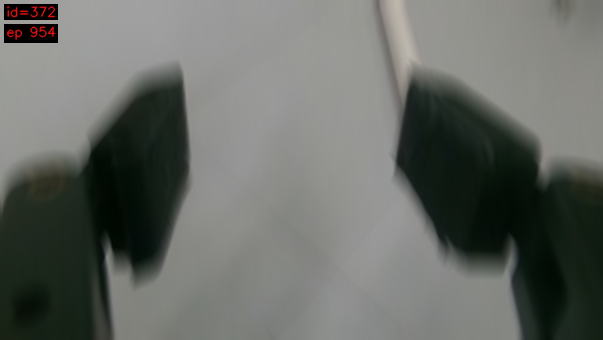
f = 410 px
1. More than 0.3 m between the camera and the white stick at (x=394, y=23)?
no
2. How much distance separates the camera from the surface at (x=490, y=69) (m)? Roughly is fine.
0.21 m
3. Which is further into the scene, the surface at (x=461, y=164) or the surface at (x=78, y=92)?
the surface at (x=78, y=92)
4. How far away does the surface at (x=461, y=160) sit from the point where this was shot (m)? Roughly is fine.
0.09 m
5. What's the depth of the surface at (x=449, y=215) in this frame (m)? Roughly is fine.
0.09 m
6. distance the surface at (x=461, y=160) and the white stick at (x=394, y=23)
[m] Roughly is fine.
0.14 m
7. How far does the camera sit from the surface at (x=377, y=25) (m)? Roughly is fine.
0.22 m
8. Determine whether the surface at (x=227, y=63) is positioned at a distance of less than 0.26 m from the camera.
yes
